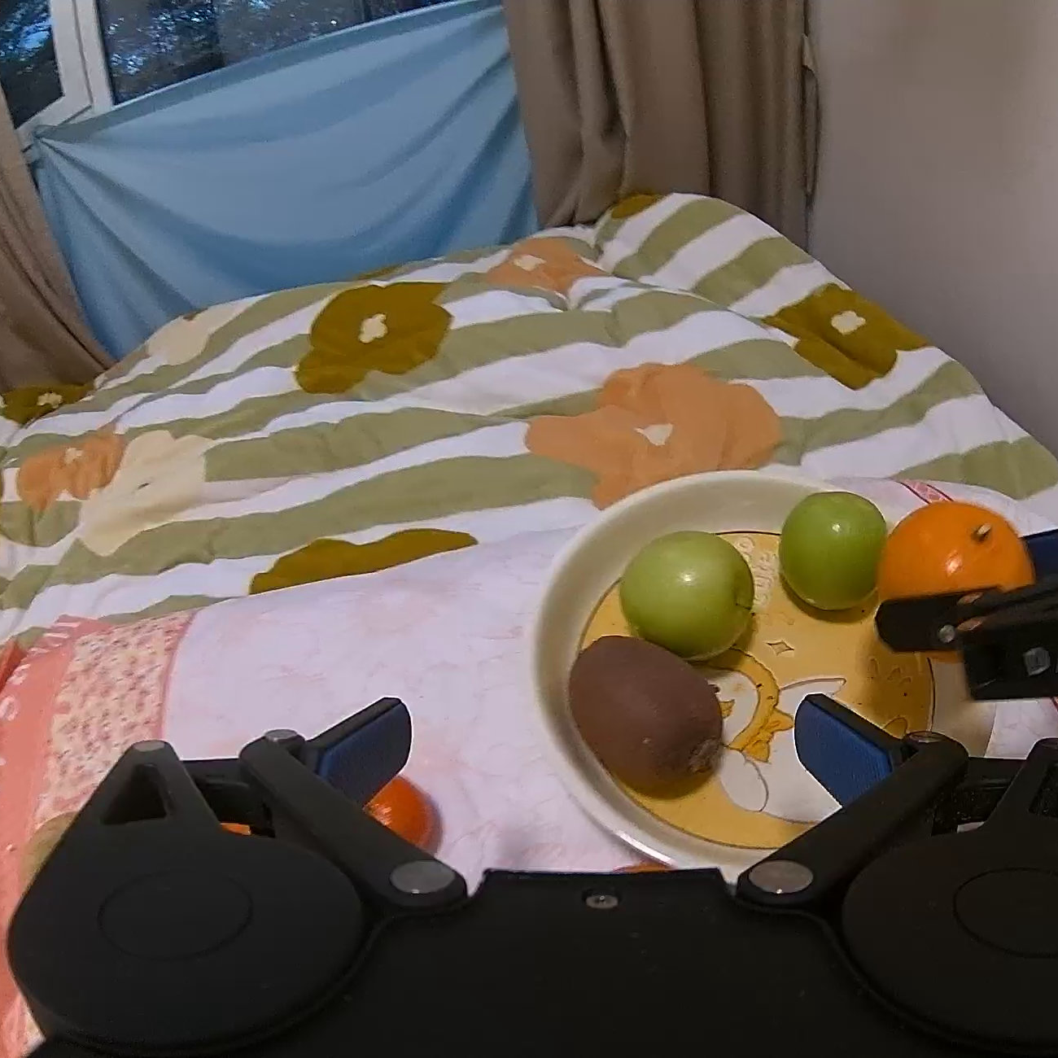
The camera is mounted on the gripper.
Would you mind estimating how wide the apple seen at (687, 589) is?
2.1 in
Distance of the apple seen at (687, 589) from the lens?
9.1 in
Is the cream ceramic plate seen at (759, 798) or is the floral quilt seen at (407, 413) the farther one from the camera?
the floral quilt
